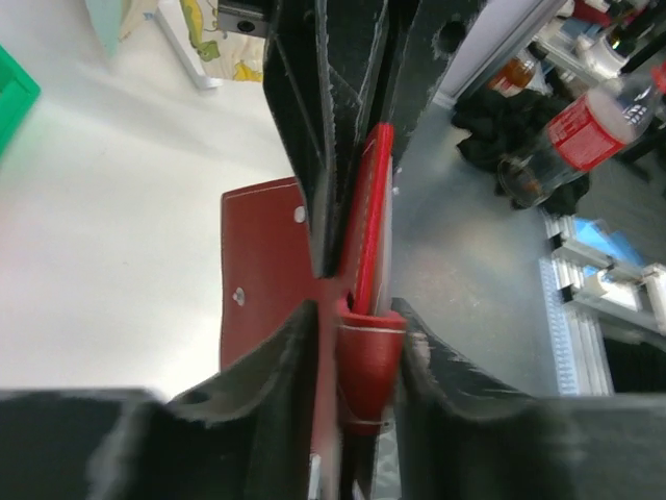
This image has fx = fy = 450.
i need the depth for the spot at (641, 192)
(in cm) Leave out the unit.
319.5
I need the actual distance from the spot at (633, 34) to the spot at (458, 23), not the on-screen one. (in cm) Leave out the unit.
152.2
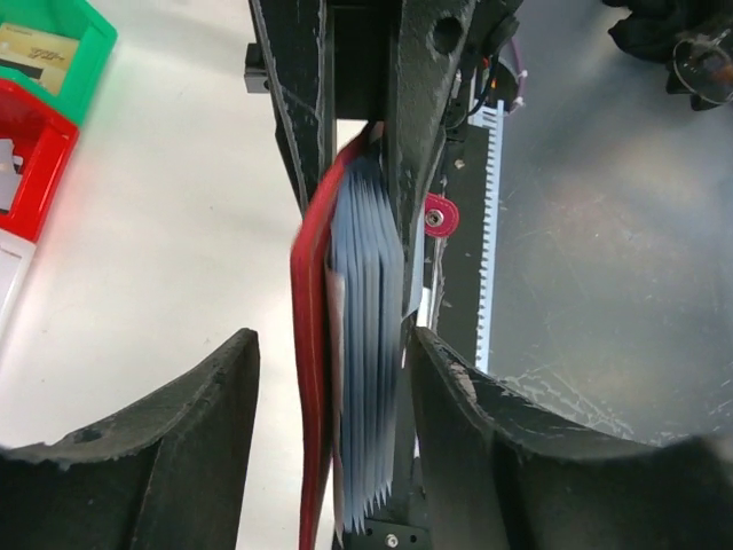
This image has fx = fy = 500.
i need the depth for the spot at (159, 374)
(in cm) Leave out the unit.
42.7
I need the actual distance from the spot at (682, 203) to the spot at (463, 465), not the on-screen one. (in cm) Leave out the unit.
69.1
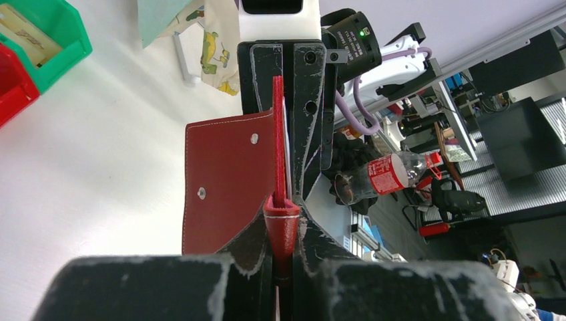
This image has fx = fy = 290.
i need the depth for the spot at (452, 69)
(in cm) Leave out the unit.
77.9
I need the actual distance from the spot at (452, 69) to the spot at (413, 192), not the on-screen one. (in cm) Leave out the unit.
416.5
